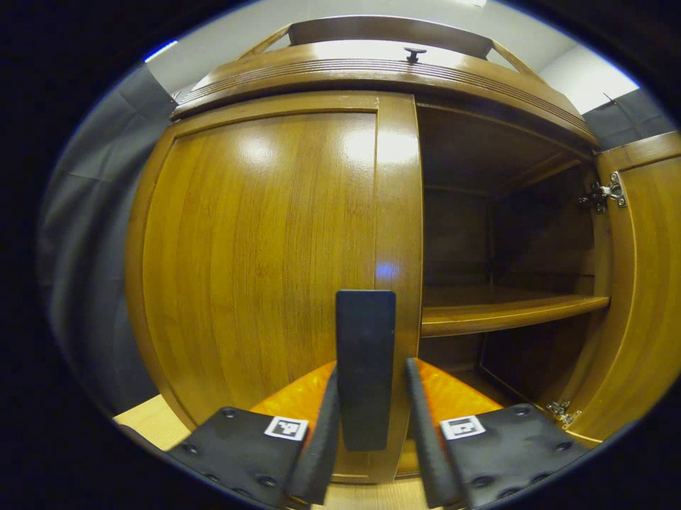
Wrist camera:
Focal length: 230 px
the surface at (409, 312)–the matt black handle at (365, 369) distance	2 inches
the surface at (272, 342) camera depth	6 inches
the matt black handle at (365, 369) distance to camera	5 inches
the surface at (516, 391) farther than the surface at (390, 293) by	5 inches
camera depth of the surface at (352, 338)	5 inches
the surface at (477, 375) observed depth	16 inches
